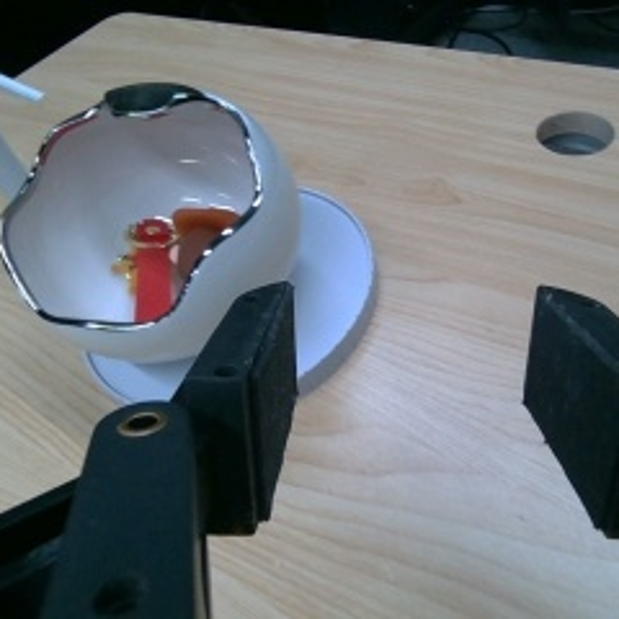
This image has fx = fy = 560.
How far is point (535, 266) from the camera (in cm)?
30.6
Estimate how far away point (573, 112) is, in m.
0.39
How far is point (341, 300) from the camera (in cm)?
29.4
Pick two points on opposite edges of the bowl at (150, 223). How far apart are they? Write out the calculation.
Real span ~ 12.9 cm
Edge pixels: (38, 313), (262, 126)
Apparent span = sqrt((262 - 38)**2 + (313 - 126)**2) = 292 px
